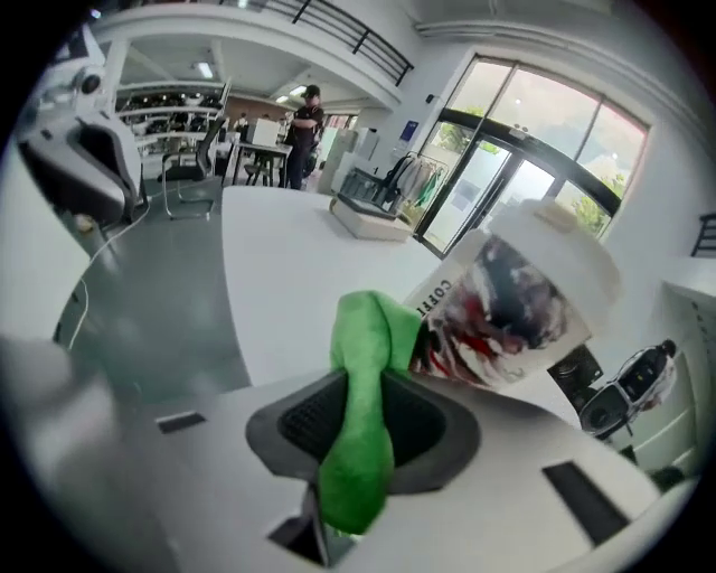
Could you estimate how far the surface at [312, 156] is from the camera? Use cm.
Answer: Roughly 204.0 centimetres
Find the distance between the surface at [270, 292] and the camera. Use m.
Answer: Roughly 0.191 metres
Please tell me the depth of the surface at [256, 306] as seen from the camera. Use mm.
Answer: Roughly 170 millimetres
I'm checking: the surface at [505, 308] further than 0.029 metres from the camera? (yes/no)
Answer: Yes
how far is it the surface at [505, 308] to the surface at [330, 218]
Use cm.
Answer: Roughly 43.9 centimetres
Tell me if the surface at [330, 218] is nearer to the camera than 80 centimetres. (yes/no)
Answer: Yes
